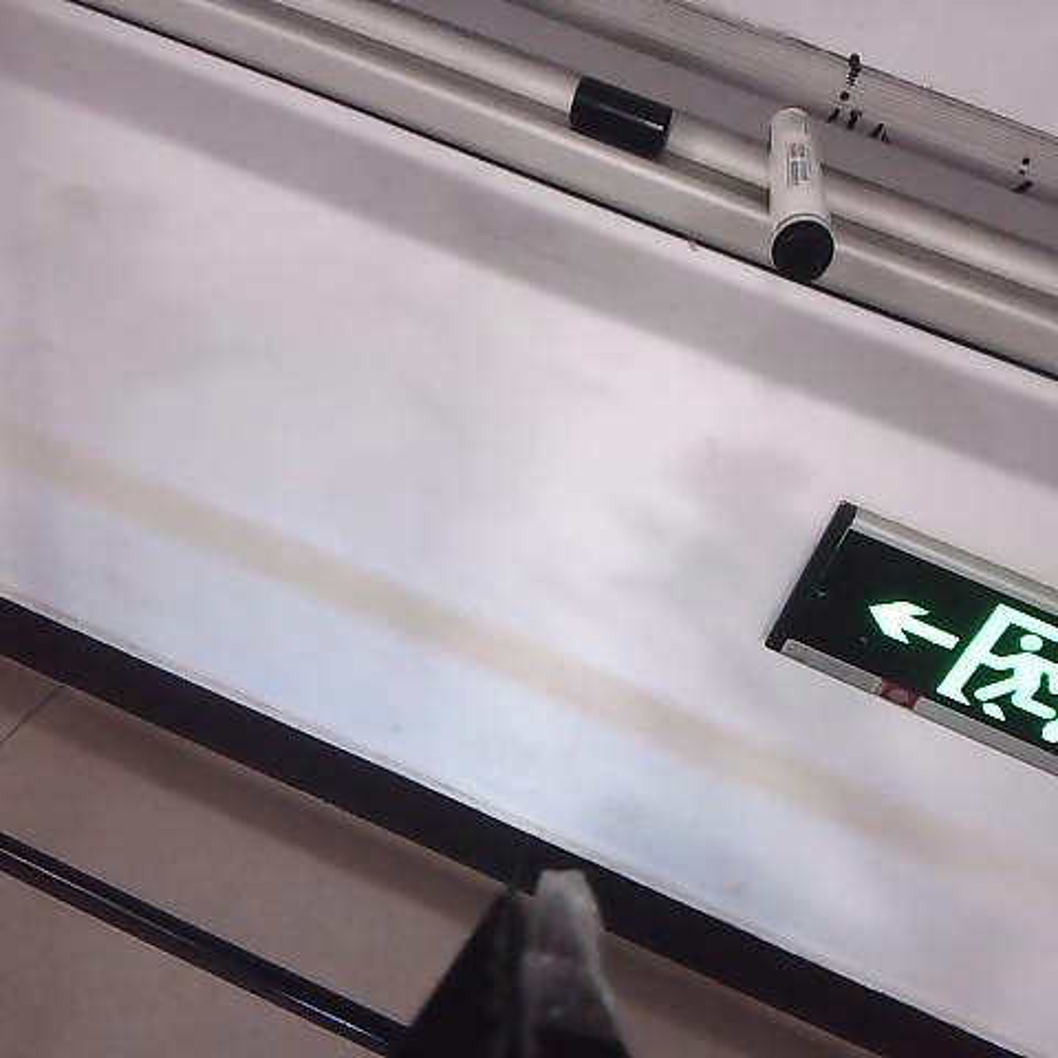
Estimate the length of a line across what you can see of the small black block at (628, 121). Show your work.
Real span ≈ 3.4 cm
Endpoints: (571, 100), (666, 136)
Span in pixels = √((666 − 571)² + (136 − 100)²) = 102 px
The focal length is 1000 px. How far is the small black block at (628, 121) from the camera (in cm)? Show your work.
Distance from the camera = focal length × real span ÷ span in pixels = 1000 × 3.4 ÷ 102 = 33.3 cm
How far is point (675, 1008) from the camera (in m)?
1.159
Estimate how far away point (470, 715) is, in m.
1.067
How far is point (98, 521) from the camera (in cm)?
107.8
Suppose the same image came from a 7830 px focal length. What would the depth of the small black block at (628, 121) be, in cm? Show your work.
Distance from the camera = focal length × real span ÷ span in pixels = 7830 × 3.4 ÷ 102 = 261.0 cm
